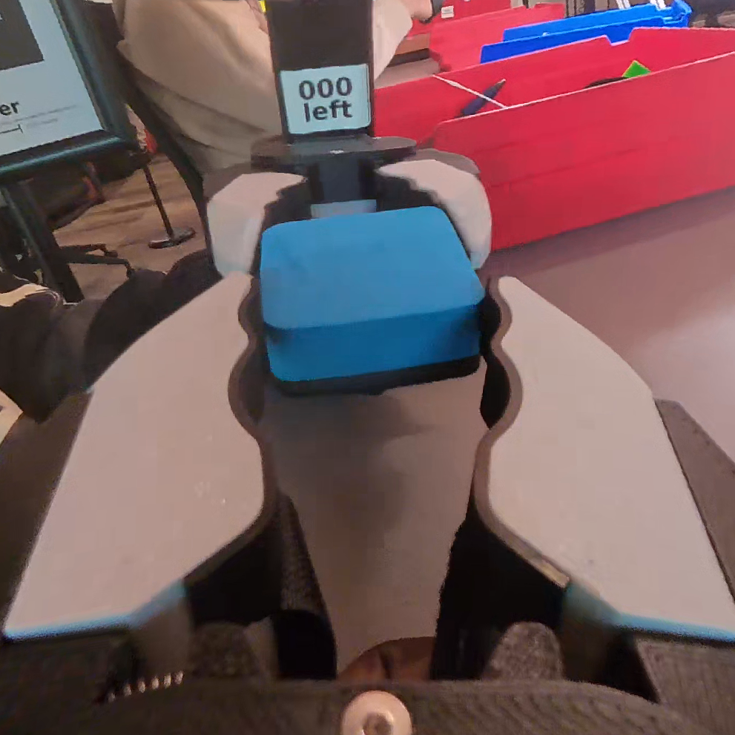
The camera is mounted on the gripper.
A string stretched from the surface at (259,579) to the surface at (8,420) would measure 298 mm.
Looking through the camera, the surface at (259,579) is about 75 mm away.
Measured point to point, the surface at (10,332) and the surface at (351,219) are 322 mm apart.
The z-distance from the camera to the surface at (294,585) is 218 mm.
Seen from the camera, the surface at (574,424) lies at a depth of 88 mm.
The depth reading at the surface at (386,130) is 559 mm.
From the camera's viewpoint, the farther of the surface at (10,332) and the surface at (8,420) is the surface at (10,332).
